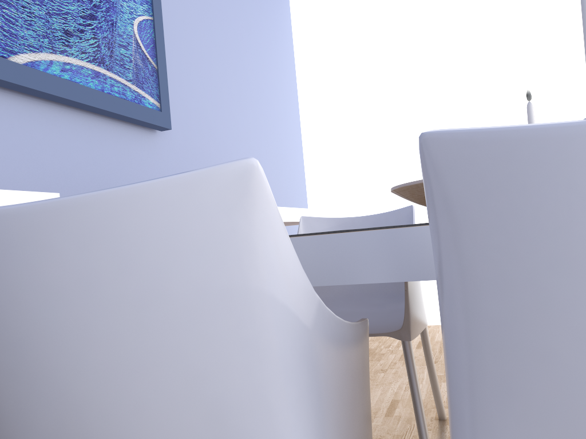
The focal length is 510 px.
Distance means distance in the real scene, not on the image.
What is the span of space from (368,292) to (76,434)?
1.48 meters

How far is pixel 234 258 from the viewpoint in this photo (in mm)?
443

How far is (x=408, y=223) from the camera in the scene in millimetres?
1839

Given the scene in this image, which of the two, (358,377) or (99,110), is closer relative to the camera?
(358,377)

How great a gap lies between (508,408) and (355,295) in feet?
4.95

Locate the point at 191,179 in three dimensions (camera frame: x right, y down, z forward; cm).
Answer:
(-9, -3, 43)

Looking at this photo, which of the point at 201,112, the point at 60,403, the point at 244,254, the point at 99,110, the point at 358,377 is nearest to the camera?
the point at 244,254

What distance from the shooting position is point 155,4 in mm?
2040

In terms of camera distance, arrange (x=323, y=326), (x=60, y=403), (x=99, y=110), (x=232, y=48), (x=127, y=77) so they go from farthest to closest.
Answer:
(x=232, y=48) → (x=127, y=77) → (x=99, y=110) → (x=323, y=326) → (x=60, y=403)

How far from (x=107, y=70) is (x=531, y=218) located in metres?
1.68

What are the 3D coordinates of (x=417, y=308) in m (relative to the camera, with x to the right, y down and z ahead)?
(0.39, 0.28, 1.59)

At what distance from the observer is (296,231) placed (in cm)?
358

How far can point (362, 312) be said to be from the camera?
1.81m

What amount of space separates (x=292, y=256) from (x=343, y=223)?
1504 millimetres

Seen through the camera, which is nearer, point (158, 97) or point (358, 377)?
point (358, 377)

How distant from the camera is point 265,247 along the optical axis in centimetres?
45

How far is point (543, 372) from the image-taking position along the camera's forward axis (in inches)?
14.2

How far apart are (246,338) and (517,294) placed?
0.23m

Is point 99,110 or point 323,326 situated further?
point 99,110

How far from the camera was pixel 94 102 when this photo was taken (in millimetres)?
1649

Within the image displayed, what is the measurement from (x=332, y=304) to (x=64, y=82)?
117cm

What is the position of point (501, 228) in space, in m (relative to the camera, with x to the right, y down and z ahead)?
(0.15, 0.01, 0.36)

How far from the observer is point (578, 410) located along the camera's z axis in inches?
13.8
